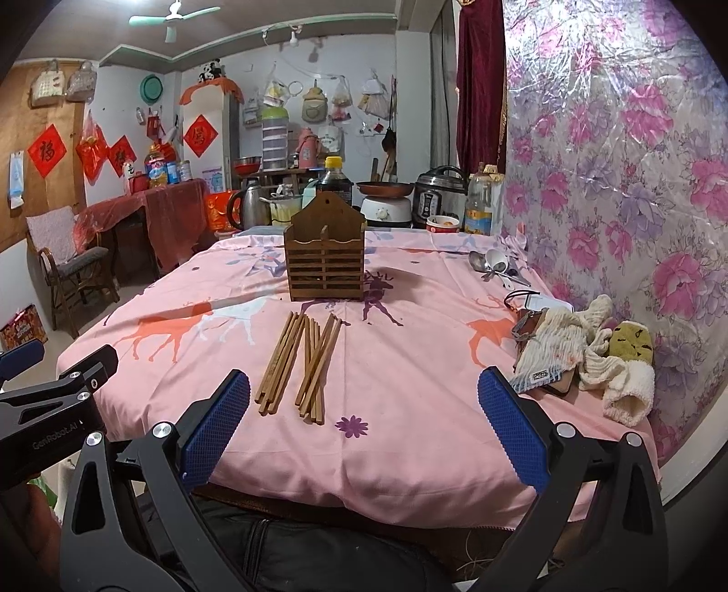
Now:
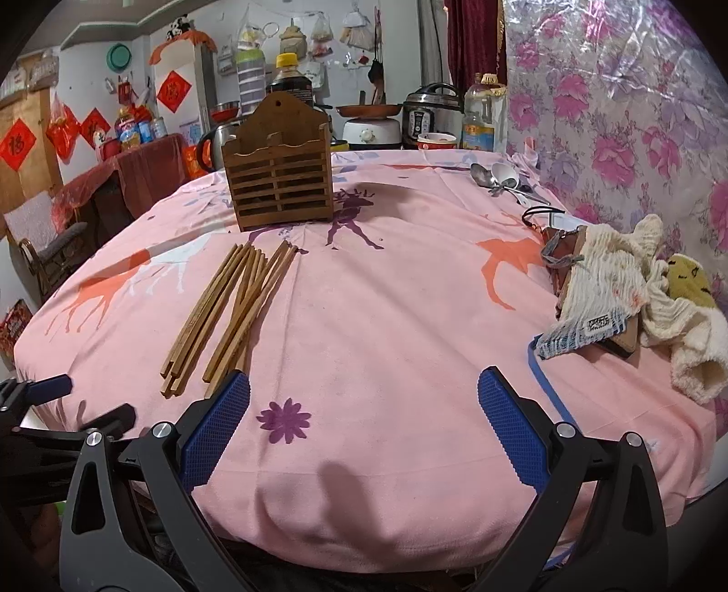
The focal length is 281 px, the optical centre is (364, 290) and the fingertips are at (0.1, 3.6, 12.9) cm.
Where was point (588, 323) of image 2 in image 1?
[533, 375]
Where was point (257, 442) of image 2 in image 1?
[339, 437]
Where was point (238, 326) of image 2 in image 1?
[313, 373]
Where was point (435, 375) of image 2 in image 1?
[436, 403]
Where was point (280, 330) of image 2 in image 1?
[340, 377]
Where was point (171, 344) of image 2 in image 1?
[259, 381]
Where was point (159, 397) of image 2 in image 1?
[256, 414]
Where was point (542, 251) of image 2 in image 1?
[513, 328]
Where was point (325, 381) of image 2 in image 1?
[372, 406]
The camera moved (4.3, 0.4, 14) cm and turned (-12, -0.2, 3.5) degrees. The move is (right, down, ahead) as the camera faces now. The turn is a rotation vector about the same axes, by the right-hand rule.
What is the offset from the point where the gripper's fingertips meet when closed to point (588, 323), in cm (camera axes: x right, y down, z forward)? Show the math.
Same point in image 1: (533, 375)
Lens distortion: too large to triangulate
Estimated depth ≈ 15.8 cm
Right of the camera ≈ 16.7 cm
Down from the camera ≈ 2.4 cm
Offset = (right, down, depth) - fingertips = (16.7, 2.4, 15.8) - (0.1, 3.6, 12.9) = (16.6, -1.2, 2.9) cm
Between the fingers? no
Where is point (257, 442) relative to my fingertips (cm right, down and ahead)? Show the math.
Same point in image 1: (339, 437)
Lens distortion: too large to triangulate
Estimated depth ≈ 13.9 cm
Right of the camera ≈ -6.3 cm
Down from the camera ≈ 8.9 cm
Offset = (right, down, depth) - fingertips = (-6.3, 8.9, 13.9) - (0.1, 3.6, 12.9) = (-6.4, 5.3, 1.0) cm
Between the fingers? no
